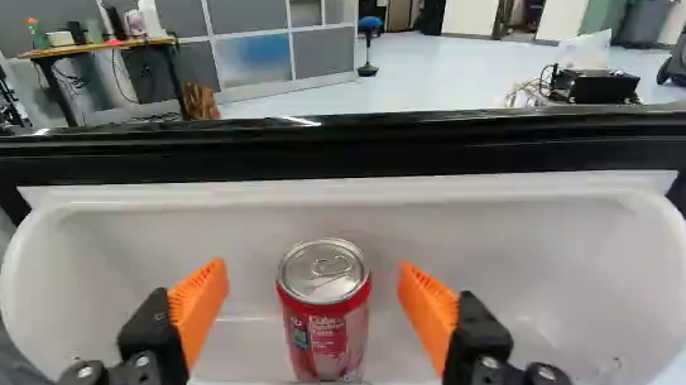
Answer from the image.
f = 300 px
Q1. Which is closer to where the photo was taken from, the upright red can located at x=327, y=318 or the white door shelf located at x=480, y=237?
A) the white door shelf B) the upright red can
A1. B

Q2. is the upright red can located at x=327, y=318 thinner than 0.03 m across
A) Yes B) No
A2. B

Q3. What would the upright red can located at x=327, y=318 measure tip to tip?
A) 0.140 m B) 0.093 m
A3. B

